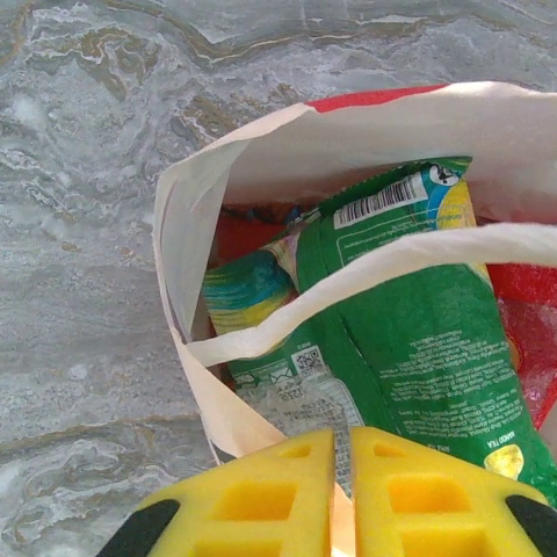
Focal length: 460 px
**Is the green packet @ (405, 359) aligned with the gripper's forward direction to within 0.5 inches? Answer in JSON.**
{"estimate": false}

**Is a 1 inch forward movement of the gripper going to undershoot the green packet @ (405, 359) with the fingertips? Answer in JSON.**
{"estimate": true}

